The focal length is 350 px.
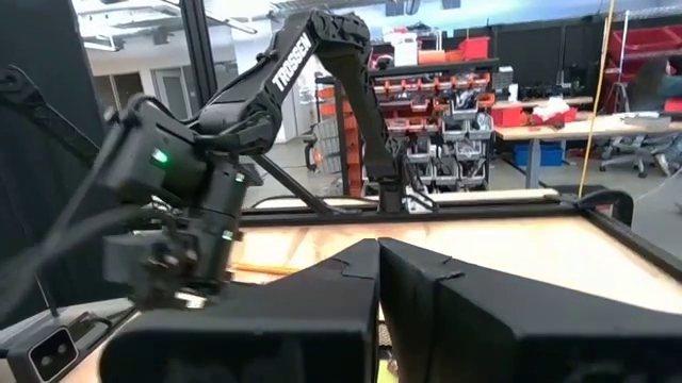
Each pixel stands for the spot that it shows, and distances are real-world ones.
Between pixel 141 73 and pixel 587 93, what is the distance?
511.8cm

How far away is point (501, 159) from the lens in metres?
3.703

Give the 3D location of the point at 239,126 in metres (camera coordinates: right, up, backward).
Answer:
(-0.103, 0.066, -0.344)

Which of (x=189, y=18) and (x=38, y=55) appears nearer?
(x=189, y=18)

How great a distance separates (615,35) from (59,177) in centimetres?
472.3

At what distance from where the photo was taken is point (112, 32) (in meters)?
4.061

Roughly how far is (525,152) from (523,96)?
605 mm

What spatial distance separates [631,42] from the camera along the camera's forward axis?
3327 mm

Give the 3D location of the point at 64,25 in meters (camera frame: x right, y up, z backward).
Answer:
(-1.241, 0.749, -1.528)

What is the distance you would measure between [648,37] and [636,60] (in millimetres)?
200

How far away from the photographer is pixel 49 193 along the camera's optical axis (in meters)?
1.716

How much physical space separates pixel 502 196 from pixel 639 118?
6.532 ft

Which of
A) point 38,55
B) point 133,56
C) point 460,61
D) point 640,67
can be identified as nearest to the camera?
point 38,55

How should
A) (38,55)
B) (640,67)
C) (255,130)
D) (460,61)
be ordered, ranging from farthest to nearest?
1. (640,67)
2. (460,61)
3. (38,55)
4. (255,130)

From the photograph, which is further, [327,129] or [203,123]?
[327,129]

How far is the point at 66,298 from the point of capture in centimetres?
186.2

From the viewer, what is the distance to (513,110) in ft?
7.418

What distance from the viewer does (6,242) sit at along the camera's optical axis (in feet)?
5.514

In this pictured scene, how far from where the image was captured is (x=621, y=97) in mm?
3303

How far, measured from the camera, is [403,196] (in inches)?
28.35

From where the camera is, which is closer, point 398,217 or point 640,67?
point 398,217

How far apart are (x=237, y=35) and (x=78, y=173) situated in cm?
317.1

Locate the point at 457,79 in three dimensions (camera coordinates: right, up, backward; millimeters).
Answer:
(688, 676, -2052)
